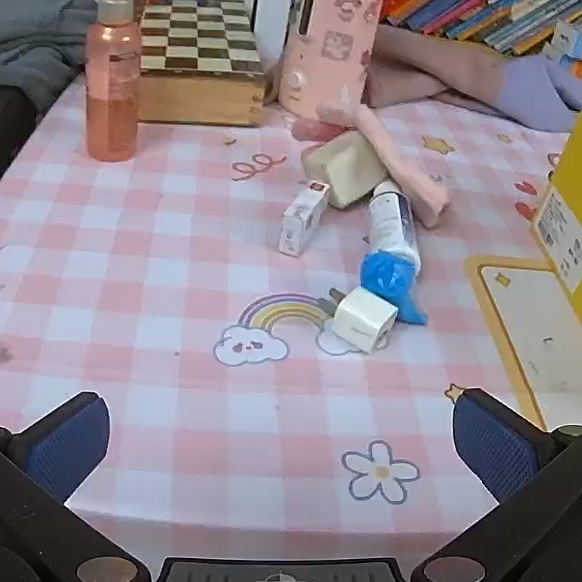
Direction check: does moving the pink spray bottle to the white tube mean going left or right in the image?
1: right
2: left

1

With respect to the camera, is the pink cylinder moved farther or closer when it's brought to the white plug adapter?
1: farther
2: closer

2

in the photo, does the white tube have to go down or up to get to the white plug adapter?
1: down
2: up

1

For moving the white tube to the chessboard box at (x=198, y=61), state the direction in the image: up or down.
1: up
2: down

1

